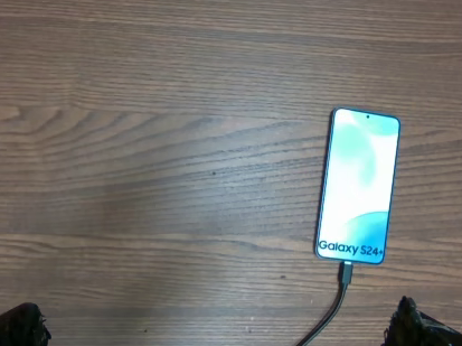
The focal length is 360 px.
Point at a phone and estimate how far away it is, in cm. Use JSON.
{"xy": [354, 212], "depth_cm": 38.1}
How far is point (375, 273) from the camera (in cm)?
39.1
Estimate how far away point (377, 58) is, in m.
0.396
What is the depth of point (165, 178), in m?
0.368
